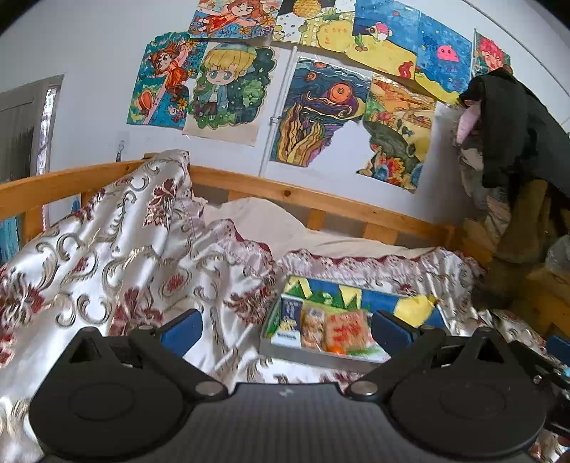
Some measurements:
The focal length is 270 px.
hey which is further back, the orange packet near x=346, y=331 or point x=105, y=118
Point x=105, y=118

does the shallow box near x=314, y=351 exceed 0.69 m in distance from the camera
No

